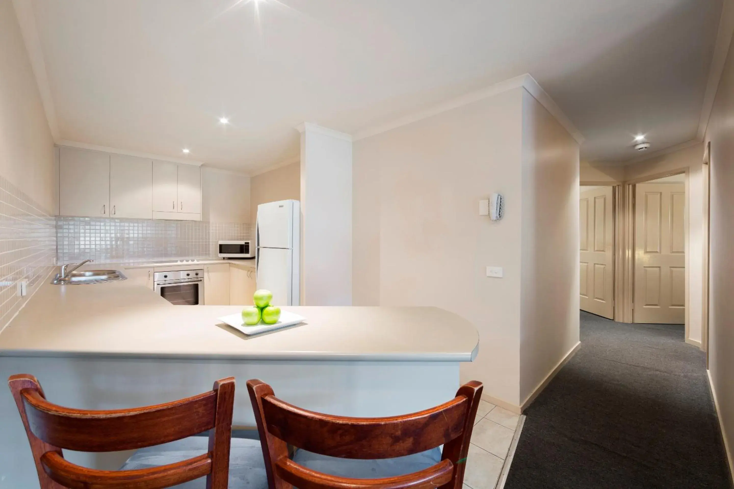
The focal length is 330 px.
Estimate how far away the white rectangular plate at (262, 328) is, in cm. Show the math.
Edges: (222, 322), (304, 317)
Real size ~ 31.4 cm
Apparent size = sqrt((304 - 222)**2 + (322 - 317)**2) = 82 px
Distance from the camera = focal length * real size / apparent size = 330 * 31.4 / 82 = 126.4 cm
